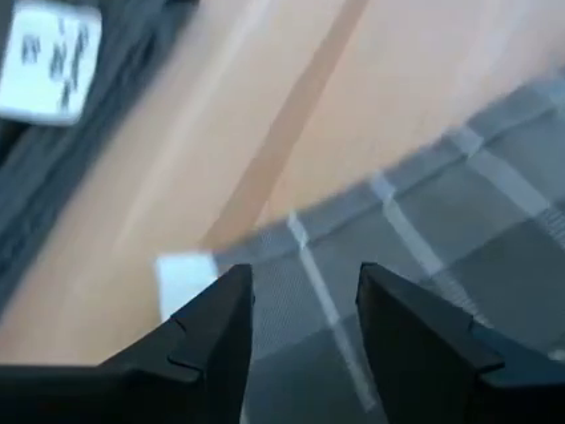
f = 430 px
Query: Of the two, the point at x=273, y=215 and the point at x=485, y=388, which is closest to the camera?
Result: The point at x=485, y=388
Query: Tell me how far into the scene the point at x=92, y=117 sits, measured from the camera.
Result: 172 millimeters
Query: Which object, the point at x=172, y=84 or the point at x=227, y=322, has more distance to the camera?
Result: The point at x=172, y=84
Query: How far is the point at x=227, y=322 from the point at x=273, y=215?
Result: 85 millimeters
